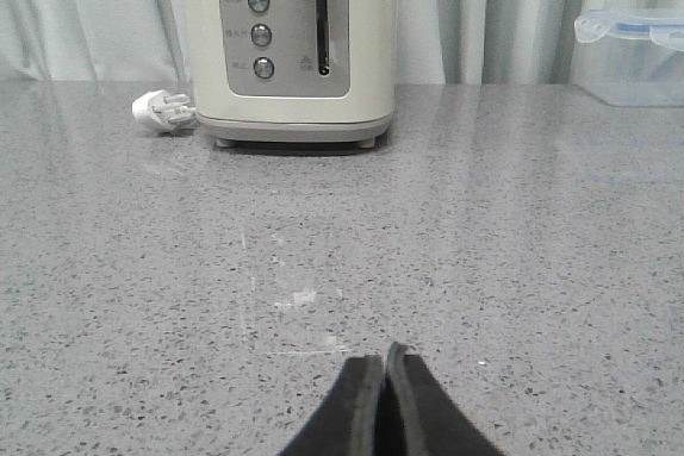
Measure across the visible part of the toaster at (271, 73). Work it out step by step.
Physical span ~ 13.9 cm
Edge pixels: (192, 73), (392, 73)
Apparent span = 392 - 192 = 200 px
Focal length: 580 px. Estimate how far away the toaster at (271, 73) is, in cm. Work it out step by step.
Depth = focal length * physical span / apparent span = 580 * 13.9 / 200 = 40.3 cm
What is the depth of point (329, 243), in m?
0.309
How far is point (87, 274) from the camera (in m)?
0.276
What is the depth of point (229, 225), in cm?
32.6
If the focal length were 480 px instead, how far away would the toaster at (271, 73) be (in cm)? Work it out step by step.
Depth = focal length * physical span / apparent span = 480 * 13.9 / 200 = 33.4 cm
